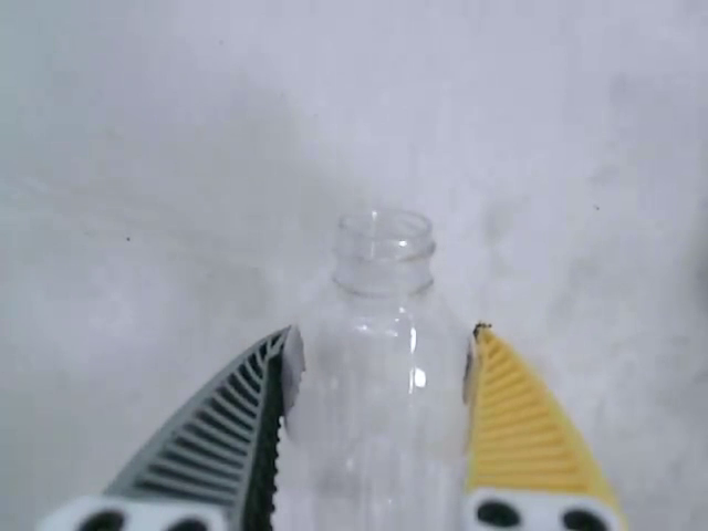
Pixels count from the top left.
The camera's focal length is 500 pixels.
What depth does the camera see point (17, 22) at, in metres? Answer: 0.158 m, roughly.
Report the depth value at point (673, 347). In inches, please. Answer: That's 6.3 in.
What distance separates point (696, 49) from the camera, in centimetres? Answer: 15.3 cm from the camera.
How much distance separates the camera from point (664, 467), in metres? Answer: Estimated at 0.164 m.
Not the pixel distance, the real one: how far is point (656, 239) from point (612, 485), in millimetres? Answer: Best guess: 81 mm.
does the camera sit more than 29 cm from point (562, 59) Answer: nope
